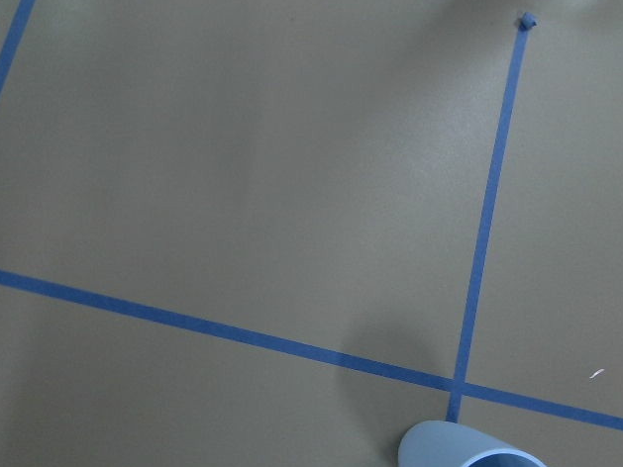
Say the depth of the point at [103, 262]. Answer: 33.7cm
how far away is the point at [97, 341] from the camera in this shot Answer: 33.0cm
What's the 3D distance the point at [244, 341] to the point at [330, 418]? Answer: 8.7cm
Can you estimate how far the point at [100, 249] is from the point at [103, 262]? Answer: 1.0cm
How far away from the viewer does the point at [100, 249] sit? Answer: 33.8cm
